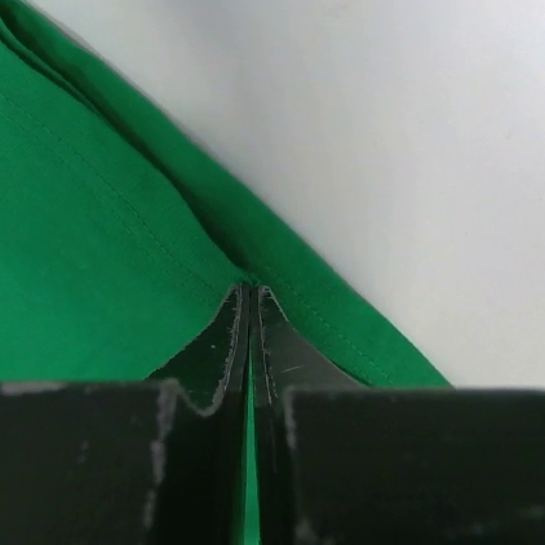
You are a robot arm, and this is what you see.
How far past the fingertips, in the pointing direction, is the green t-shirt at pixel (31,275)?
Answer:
2.1 centimetres
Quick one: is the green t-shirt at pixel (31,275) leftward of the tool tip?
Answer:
Yes
